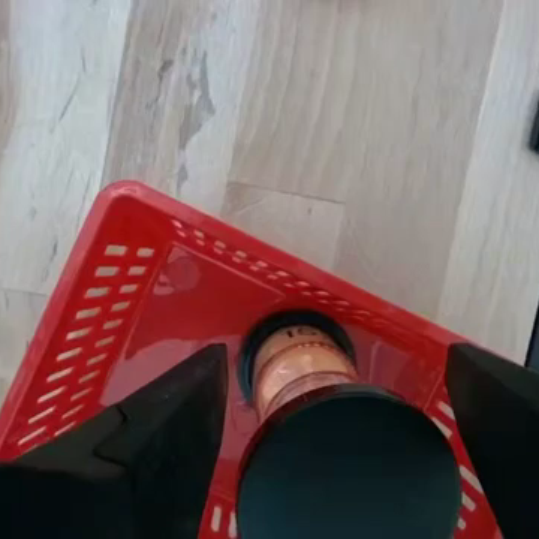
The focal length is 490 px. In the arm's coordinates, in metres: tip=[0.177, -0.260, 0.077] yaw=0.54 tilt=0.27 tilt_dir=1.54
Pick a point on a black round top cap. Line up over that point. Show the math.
Black round top cap: pixel (348, 467)
Going straight down, the gripper lands at: (334, 359)
Error right in the image: about -0.005 m (as if seen from straight overhead; perspective puts the point's pixel right of the landing spot)
Error up in the image: about -0.007 m
Image right, in the arm's axes = (cos(yaw), sin(yaw)) = (cos(0.54), sin(0.54)) = (0.858, 0.514)
Image up, in the arm's axes = (-sin(yaw), cos(yaw)) = (-0.514, 0.858)
Move = error right * image right + error up * image up = -0.005 * (0.858, 0.514) + (-0.007) * (-0.514, 0.858) = (-0.001, -0.009) m
Target = tip + move = (0.177, -0.260) + (-0.001, -0.009) = (0.176, -0.269) m
Length of the move = sqrt((-0.001)^2 + (-0.009)^2) = 0.009 m
Already lined up (within 0.02 m)? 0.009 < 0.02, so yes
